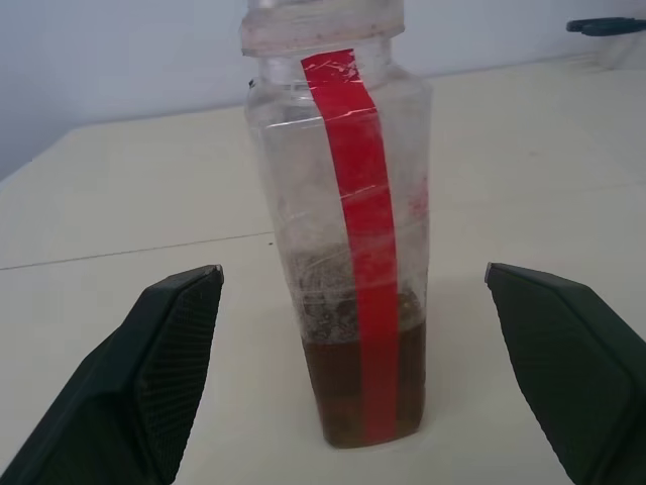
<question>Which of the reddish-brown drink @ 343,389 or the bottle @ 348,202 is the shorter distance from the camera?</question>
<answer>bottle</answer>
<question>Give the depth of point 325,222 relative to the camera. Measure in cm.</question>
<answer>10.1</answer>
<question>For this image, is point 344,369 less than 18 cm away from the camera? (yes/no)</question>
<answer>yes</answer>
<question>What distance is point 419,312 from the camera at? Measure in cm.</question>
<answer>12.7</answer>
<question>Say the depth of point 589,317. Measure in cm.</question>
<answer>6.7</answer>
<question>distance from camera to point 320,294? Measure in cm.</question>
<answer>11.5</answer>
